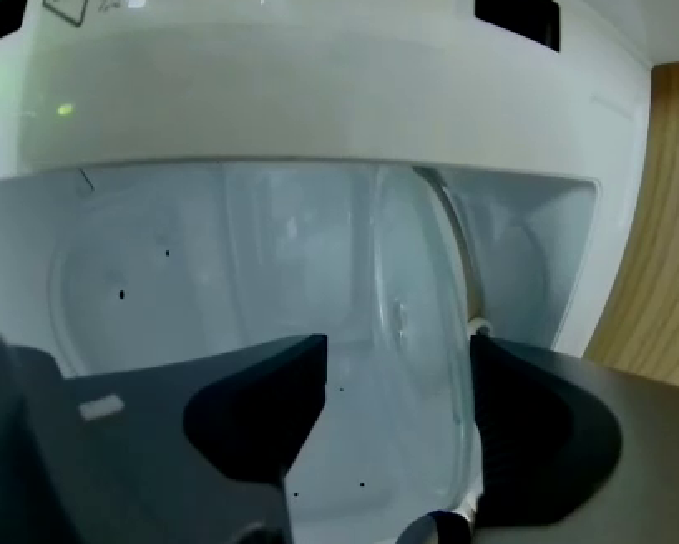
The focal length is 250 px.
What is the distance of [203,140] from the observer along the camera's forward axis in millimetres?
32

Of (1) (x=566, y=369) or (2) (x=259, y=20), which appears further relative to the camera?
(1) (x=566, y=369)

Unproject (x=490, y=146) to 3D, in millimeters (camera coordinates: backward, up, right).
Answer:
(-33, 21, 25)

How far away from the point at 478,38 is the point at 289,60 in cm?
3.0

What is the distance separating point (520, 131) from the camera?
0.104ft

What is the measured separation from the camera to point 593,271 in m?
0.050

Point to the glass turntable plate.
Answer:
(420, 267)

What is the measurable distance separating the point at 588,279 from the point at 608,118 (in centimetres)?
4.5

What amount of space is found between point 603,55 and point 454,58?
4.5cm

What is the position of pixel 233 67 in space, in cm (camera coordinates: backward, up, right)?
(-2.7, 2.7, -1.6)

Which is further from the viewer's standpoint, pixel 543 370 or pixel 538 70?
pixel 543 370

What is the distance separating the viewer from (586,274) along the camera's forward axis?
0.050 meters

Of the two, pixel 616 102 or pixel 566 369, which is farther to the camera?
pixel 566 369

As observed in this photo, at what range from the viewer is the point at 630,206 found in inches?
1.65

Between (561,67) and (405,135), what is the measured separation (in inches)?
1.49

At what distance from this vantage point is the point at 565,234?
6.2 centimetres

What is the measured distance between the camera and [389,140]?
1.28 inches

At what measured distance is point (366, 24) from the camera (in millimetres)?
24
